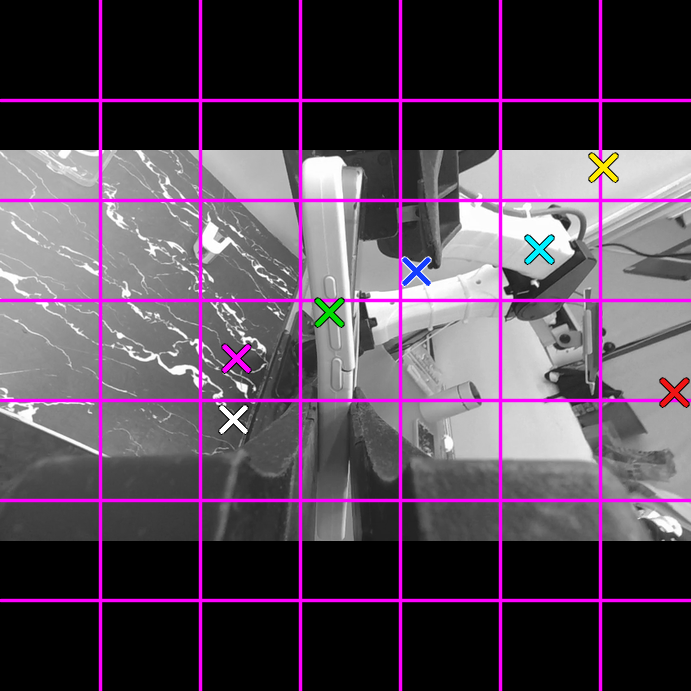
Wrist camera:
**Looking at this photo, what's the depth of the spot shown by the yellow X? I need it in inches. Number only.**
23.4

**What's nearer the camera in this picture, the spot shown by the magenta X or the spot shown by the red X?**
spot shown by the magenta X

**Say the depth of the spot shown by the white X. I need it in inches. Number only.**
16.9

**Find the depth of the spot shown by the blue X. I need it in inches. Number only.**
30.2

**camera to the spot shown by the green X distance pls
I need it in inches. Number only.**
4.2

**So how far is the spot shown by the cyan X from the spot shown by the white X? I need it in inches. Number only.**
16.0

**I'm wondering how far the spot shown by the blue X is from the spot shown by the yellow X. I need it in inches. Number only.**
14.2

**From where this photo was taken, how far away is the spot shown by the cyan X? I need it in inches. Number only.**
15.4

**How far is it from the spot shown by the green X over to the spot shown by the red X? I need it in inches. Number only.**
111.7

